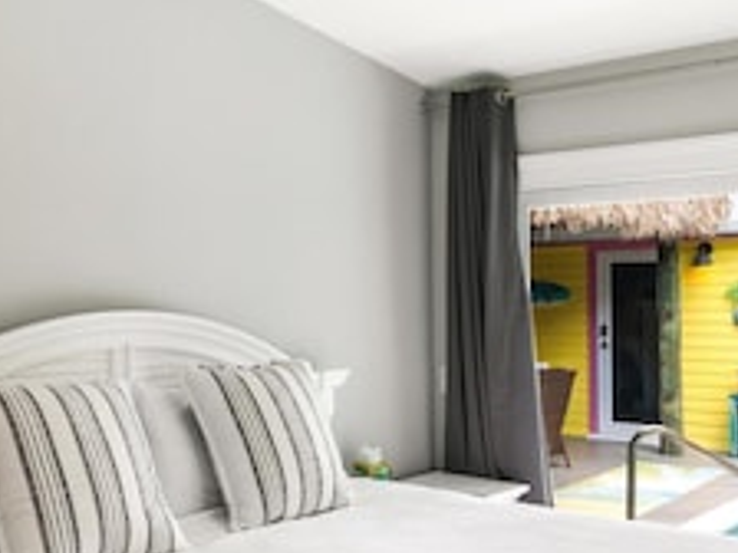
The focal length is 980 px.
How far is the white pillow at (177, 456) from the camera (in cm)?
278.7
